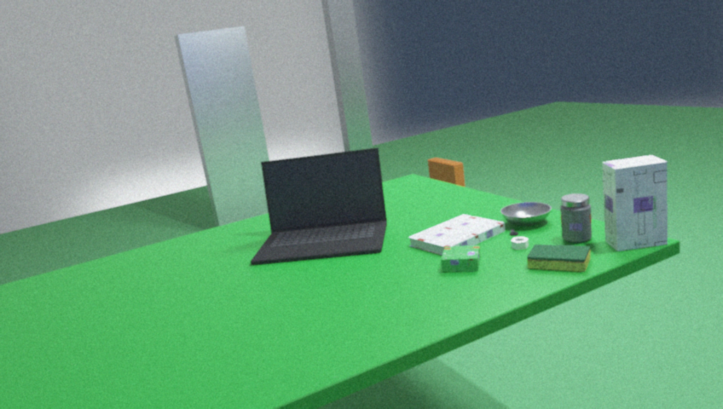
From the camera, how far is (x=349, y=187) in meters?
1.59

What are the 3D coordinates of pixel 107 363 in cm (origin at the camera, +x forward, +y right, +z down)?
(106.3, -45.0, 28.2)

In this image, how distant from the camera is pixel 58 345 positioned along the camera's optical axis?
1165mm

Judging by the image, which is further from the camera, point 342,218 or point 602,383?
point 602,383

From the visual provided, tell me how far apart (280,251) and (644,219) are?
0.82 meters

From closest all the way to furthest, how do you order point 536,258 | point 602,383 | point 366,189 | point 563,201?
point 536,258 < point 563,201 < point 366,189 < point 602,383

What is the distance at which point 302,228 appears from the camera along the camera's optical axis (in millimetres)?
1626

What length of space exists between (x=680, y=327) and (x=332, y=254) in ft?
4.44

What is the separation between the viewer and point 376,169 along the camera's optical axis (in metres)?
1.58

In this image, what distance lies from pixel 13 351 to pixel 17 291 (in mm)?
389

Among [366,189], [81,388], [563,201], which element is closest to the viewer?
[81,388]

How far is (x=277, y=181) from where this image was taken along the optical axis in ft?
5.30

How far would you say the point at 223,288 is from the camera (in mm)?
1327

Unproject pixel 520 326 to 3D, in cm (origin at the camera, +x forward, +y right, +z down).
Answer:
(220.1, 58.4, 45.0)

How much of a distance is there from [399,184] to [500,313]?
3.291ft

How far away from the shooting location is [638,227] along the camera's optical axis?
1202 millimetres

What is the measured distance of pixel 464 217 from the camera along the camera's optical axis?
4.895ft

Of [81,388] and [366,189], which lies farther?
[366,189]

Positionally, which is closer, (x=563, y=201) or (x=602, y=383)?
(x=563, y=201)

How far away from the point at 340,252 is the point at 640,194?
0.66 m

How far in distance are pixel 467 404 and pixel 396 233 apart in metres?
0.64

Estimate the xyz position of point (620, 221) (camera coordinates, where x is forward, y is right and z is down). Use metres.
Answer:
(1.198, 0.518, 0.035)

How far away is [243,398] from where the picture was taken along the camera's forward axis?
2.932ft
